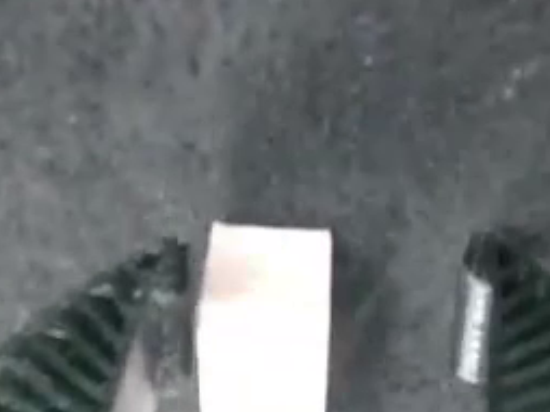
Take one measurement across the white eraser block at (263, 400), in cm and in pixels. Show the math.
True span ≈ 1.6 cm
Edges: (200, 399), (325, 402)
Span in the image = √((325 - 200)² + (402 - 399)²) = 125 px
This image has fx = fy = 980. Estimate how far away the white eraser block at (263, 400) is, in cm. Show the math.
Depth = focal length × true span / span in the image = 980 × 1.6 / 125 = 12.5 cm
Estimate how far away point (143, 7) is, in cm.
11.1
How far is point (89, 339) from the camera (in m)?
0.109
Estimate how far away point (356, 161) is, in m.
0.120
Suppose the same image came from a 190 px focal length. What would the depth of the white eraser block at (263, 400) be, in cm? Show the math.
Depth = focal length × true span / span in the image = 190 × 1.6 / 125 = 2.4 cm
